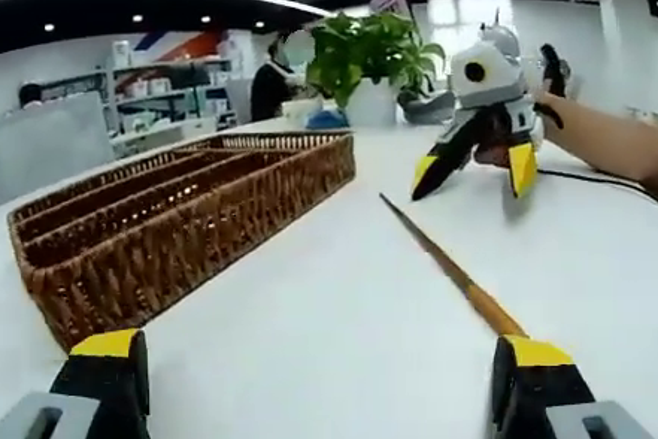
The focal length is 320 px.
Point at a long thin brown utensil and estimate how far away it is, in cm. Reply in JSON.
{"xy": [494, 314], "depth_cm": 12.0}
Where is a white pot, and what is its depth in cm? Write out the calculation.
Position in the image: (372, 105)
Edge pixels: (348, 103), (396, 103)
Span in pixels = 396 − 348 = 48 px
Actual span ≈ 12.2 cm
Depth = focal length × actual span / span in pixels = 320 × 12.2 / 48 = 81.3 cm
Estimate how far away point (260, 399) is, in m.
0.096
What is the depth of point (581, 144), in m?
0.281
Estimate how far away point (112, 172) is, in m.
0.334
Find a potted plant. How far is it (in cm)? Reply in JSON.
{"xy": [375, 55], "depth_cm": 69.7}
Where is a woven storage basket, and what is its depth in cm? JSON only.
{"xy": [114, 250], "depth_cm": 12.8}
